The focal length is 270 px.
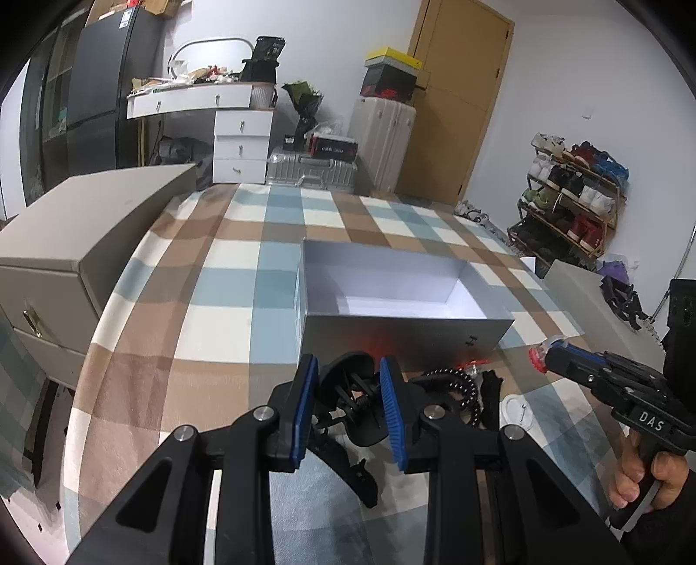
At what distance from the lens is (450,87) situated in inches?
61.14

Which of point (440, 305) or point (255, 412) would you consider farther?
point (440, 305)

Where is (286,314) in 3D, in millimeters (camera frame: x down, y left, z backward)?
(16, 57, -244)

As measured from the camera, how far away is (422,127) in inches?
70.34

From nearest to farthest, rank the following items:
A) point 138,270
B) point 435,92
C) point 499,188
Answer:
1. point 138,270
2. point 435,92
3. point 499,188

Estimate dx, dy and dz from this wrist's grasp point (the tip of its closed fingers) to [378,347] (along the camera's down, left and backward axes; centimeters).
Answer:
(0.2, -2.2, -6.0)

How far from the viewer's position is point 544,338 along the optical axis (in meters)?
0.308

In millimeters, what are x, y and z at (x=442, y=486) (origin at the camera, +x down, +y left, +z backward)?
(45, -22, -49)

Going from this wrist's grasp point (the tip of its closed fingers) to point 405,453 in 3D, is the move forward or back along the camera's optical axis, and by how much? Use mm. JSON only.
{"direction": "back", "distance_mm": 67}

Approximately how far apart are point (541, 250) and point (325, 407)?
170.9cm

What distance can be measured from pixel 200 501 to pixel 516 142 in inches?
94.24

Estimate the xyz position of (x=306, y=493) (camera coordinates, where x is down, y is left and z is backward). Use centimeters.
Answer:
(11.9, 2.5, -12.9)

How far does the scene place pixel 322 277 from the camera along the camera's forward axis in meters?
0.254

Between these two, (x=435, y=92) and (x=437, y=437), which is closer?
(x=437, y=437)

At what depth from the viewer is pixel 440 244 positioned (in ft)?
1.496

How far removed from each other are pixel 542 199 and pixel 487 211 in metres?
0.733

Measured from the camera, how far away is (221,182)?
4.617 feet

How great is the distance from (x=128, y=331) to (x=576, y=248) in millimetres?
1746

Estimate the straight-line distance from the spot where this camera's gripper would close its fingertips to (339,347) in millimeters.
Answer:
52

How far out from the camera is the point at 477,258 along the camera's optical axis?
45.1cm

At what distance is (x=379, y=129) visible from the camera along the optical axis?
1.336 m

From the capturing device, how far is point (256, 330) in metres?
0.221

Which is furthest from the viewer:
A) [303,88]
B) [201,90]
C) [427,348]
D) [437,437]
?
[303,88]

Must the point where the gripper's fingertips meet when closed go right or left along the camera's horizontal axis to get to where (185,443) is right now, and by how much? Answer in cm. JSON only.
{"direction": "left", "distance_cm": 4.7}

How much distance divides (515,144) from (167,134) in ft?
8.776

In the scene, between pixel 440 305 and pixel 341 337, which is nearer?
pixel 341 337

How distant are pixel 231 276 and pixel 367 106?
1572 millimetres
